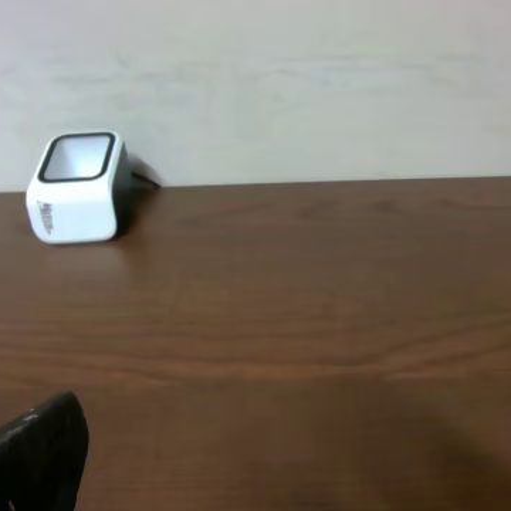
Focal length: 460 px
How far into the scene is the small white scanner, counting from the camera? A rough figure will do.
18 in

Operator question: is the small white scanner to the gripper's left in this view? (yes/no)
yes

